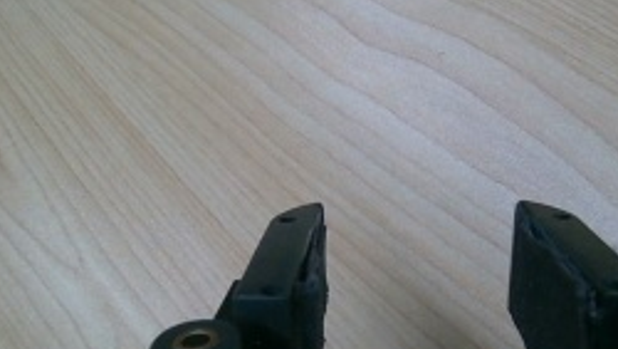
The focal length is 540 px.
Judging by depth only, is the spot at pixel (8, 13) nearer to the viewer than the spot at pixel (517, 122)? Format: JSON
Answer: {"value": false}
In three-dimensional space, how far apart are the spot at pixel (253, 60) and the spot at pixel (609, 1)? [centimetres] Format: JSON
Answer: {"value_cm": 11.2}
the depth at the spot at pixel (253, 60)? [centimetres] Format: JSON
Answer: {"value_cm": 17.8}
Need depth of the spot at pixel (16, 149) from the camera. [centimetres] Format: JSON
Answer: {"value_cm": 18.3}
